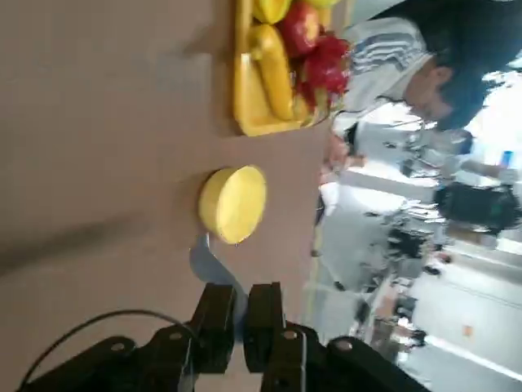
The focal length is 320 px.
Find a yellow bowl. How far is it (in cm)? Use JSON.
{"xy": [232, 199], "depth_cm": 50.7}
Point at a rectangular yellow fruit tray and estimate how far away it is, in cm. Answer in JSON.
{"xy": [245, 93], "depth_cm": 44.8}
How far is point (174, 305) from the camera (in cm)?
47.3
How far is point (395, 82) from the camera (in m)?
1.008
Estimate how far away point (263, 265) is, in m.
0.685
